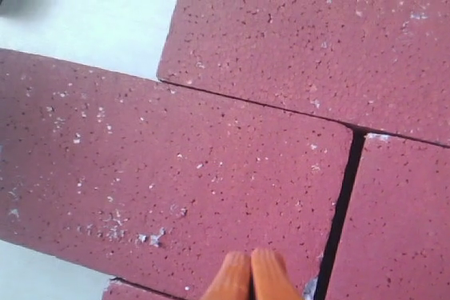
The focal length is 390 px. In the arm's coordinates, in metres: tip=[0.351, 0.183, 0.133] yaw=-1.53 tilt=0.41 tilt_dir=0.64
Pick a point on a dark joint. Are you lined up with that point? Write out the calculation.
Dark joint: at (339, 212)
Going straight down, the gripper lands at: (292, 229)
Gap right in the image ≈ 0.025 m
Gap up in the image ≈ 0.011 m
Image right, in the arm's axes = (cos(yaw), sin(yaw)) = (cos(-1.53), sin(-1.53)) = (0.041, -0.999)
Image up, in the arm's axes = (-sin(yaw), cos(yaw)) = (0.999, 0.041)
Move = gap right × image right + gap up × image up = 0.025 × (0.041, -0.999) + 0.011 × (0.999, 0.041) = (0.012, -0.025) m
Goal = tip + move = (0.351, 0.183) + (0.012, -0.025) = (0.363, 0.158) m
Length of the move = √(0.012² + (-0.025)²) = 0.028 m
Lined up (within 0.02 m)? 0.028 ≥ 0.02, so no
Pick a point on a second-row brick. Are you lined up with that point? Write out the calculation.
Second-row brick: at (184, 168)
Going straight down, the gripper lands at: (292, 229)
Gap right in the image ≈ -0.065 m
Gap up in the image ≈ 0.033 m
Image right, in the arm's axes = (cos(yaw), sin(yaw)) = (cos(-1.53), sin(-1.53)) = (0.041, -0.999)
Image up, in the arm's axes = (-sin(yaw), cos(yaw)) = (0.999, 0.041)
Move = gap right × image right + gap up × image up = -0.065 × (0.041, -0.999) + 0.033 × (0.999, 0.041) = (0.030, 0.066) m
Goal = tip + move = (0.351, 0.183) + (0.030, 0.066) = (0.381, 0.249) m
Length of the move = √(0.030² + 0.066²) = 0.072 m
Lined up (within 0.02 m)? 0.072 ≥ 0.02, so no
